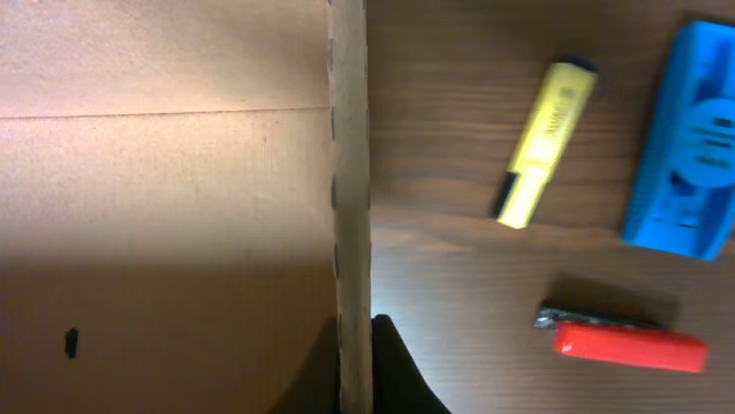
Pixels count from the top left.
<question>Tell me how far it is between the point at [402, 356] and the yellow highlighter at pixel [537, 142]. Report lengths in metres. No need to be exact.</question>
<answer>0.21 m</answer>
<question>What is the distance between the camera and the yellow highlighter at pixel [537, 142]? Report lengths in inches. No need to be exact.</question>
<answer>9 in</answer>
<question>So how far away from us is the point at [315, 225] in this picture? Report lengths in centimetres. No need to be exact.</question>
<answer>17 cm</answer>
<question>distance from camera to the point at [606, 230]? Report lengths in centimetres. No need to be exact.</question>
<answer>26 cm</answer>
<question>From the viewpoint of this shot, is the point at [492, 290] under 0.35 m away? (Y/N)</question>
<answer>Y</answer>
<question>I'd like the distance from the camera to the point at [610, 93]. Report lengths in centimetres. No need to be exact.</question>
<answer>25 cm</answer>
